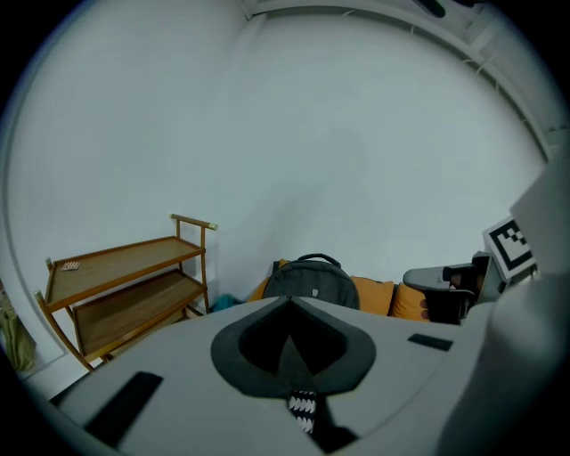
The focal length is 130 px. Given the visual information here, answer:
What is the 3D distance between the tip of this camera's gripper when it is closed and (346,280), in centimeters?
36.0

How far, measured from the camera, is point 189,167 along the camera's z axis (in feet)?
2.309

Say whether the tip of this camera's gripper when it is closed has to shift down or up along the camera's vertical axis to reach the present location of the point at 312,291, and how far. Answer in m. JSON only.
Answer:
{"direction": "down", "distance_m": 0.158}

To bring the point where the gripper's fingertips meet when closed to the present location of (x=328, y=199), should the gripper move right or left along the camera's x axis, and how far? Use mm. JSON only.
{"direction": "right", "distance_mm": 183}

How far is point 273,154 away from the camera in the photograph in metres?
0.622

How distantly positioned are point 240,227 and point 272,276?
1.296 ft

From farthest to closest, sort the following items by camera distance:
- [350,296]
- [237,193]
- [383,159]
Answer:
[237,193], [383,159], [350,296]

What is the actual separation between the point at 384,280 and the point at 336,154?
676mm

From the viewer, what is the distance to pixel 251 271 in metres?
0.753

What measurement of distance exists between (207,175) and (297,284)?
764 millimetres

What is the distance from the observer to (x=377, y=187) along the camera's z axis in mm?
554

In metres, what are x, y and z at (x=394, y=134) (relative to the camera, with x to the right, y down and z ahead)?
(0.537, -0.474, 0.483)

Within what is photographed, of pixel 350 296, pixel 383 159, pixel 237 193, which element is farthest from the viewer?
pixel 237 193

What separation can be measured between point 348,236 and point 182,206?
966mm

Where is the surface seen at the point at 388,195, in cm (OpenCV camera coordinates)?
(48.4, -15.9, 54.7)

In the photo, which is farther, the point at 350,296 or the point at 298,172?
the point at 298,172

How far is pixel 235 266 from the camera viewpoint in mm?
774

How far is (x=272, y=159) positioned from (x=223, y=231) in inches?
19.31

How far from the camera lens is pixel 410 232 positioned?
1.778ft

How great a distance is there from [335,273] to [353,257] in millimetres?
264

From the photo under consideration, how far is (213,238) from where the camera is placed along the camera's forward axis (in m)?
0.778

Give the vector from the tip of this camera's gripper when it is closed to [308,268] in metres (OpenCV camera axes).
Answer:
(0.064, 0.083, 0.335)

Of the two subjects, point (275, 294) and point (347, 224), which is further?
point (347, 224)

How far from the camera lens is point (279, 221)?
26.61 inches

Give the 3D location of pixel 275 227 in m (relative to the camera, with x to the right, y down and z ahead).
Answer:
(-0.061, -0.006, 0.684)

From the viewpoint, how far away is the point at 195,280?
65.2 cm

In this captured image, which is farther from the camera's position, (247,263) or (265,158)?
(247,263)
